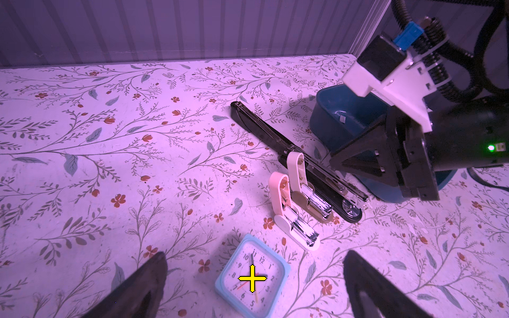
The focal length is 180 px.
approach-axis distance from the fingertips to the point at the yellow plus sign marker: 5 centimetres
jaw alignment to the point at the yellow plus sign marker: 0 centimetres left; 10 centimetres down
